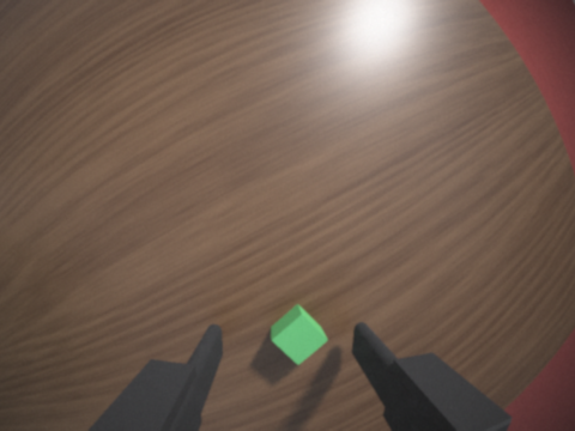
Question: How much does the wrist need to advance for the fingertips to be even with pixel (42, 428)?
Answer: It's 0.7 centimeters.

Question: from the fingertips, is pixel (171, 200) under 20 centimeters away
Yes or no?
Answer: yes

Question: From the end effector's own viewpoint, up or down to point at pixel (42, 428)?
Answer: Head down to aim at pixel (42, 428).

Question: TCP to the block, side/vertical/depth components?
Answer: The move is 0.4 centimeters to the right, 0.8 centimeters up and 0.7 centimeters back.

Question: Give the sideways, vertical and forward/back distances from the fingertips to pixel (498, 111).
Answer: Move 18.7 centimeters to the right, 16.2 centimeters up and 2.2 centimeters forward.

